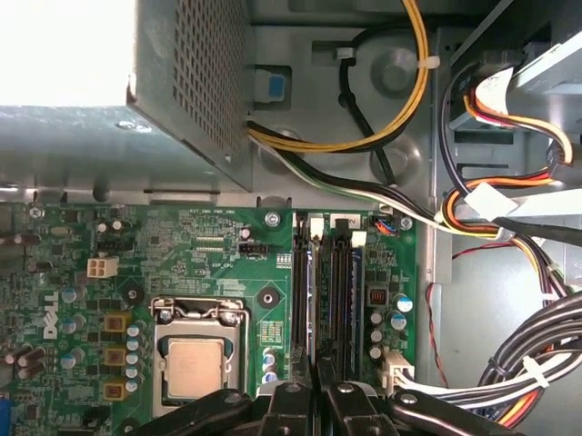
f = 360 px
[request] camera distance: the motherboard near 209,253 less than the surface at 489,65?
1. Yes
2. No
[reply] 2. No
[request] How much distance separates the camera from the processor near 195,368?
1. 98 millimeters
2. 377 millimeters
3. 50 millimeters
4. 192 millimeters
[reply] 4. 192 millimeters
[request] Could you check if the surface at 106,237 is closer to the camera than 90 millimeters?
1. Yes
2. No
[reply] 2. No
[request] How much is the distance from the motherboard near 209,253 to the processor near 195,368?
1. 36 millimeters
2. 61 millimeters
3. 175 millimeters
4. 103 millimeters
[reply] 2. 61 millimeters
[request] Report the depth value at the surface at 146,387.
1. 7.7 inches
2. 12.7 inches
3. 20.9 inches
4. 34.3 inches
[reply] 1. 7.7 inches
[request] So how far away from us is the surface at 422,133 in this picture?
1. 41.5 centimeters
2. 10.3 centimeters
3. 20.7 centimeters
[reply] 3. 20.7 centimeters
